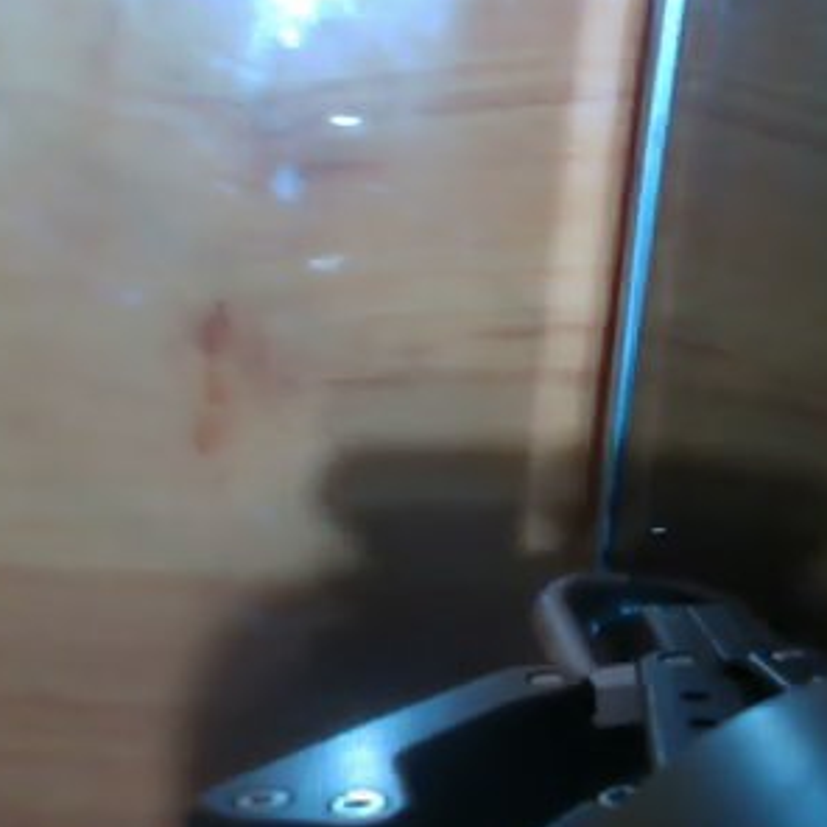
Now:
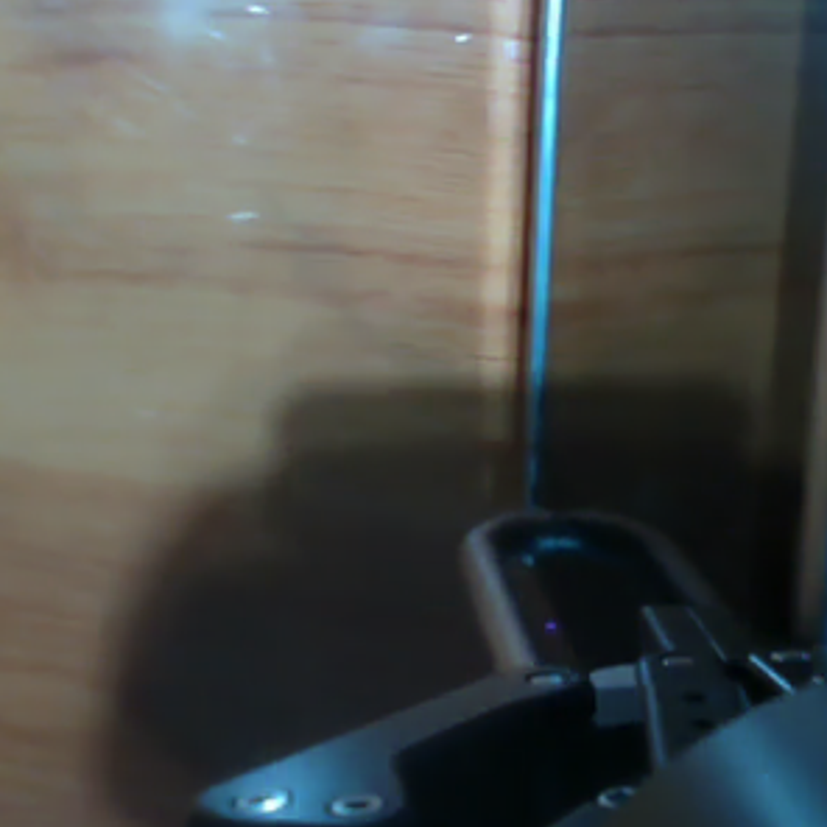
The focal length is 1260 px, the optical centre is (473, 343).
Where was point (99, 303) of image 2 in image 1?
[343, 412]
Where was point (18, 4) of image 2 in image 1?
[241, 127]
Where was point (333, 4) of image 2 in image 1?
[545, 86]
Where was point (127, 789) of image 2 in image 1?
out of view
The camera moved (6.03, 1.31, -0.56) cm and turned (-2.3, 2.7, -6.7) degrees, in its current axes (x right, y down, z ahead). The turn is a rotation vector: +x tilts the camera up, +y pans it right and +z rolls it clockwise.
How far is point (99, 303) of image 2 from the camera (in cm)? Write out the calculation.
Same point in image 1: (343, 412)
Lens distortion: small
Corrected for the turn = (343, 412) rotated by (2.3, -2.7, 6.7) degrees = (279, 343)
Parallax in x = 279 - 99 = 180 px
Pixels from centre = 279 - 473 = -194 px
Depth = (focal length * move right - pixels from centre * move ahead) / parallax = (1260 * 6.03 - (-194) * (-0.56)) / 180 = (7597.8 - 108.64) / 180 = 7489.16 / 180 = 41.6 cm
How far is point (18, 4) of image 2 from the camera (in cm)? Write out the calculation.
Same point in image 1: (241, 127)
Lens distortion: small
Corrected for the turn = (241, 127) rotated by (2.3, -2.7, 6.7) degrees = (207, 43)
Parallax in x = 207 - 18 = 189 px
Pixels from centre = 207 - 473 = -266 px
Depth = (focal length * move right - pixels from centre * move ahead) / parallax = (1260 * 6.03 - (-266) * (-0.56)) / 189 = (7597.8 - 148.96) / 189 = 7448.84 / 189 = 39.4 cm
